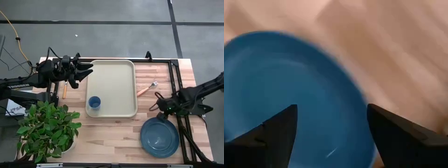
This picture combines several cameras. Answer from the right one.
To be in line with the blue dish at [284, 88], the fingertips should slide 58 mm left.
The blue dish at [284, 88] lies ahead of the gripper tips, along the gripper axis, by 95 mm.
